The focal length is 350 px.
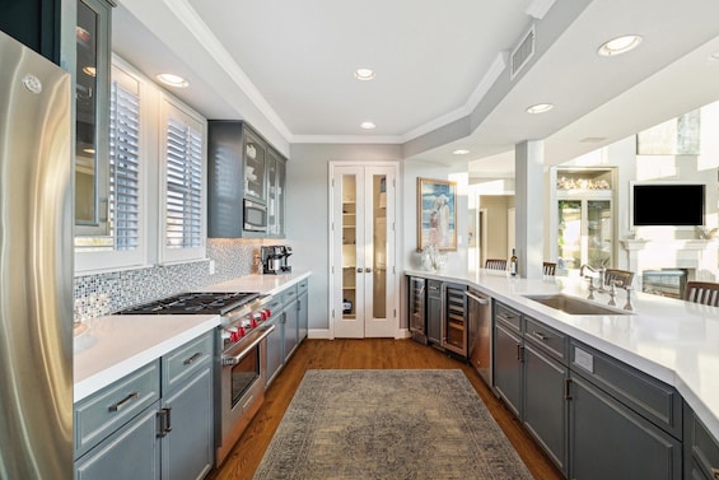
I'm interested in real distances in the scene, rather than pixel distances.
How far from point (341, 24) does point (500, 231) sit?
7.65 meters

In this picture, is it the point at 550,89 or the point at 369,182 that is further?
the point at 369,182

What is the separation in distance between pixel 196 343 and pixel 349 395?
1.56 metres

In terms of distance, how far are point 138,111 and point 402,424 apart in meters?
2.63

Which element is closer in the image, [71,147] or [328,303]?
[71,147]

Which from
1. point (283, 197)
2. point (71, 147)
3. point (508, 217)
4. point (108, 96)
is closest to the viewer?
point (71, 147)

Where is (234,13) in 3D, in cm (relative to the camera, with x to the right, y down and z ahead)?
(-73, -134, 210)

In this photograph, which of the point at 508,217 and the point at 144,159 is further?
the point at 508,217

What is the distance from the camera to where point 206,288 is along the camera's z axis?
2.97 meters

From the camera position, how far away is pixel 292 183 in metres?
4.62

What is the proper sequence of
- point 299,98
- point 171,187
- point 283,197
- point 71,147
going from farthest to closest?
point 283,197
point 299,98
point 171,187
point 71,147

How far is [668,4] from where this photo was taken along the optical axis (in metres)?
1.36

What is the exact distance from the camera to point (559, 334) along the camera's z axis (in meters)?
1.80

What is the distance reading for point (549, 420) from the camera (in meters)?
1.91

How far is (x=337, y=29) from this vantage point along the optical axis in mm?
2221

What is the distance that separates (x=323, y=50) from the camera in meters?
2.48

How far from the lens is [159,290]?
94.6 inches

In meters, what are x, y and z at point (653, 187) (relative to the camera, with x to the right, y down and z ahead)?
(5.63, -0.99, 6.37)

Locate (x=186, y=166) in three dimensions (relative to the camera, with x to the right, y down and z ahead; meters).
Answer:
(-1.29, -0.55, 2.67)

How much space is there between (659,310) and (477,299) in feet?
4.66

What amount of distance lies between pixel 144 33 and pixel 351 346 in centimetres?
352

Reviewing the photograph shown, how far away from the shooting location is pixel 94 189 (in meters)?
1.44

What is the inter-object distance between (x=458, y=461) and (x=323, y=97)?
3118 mm
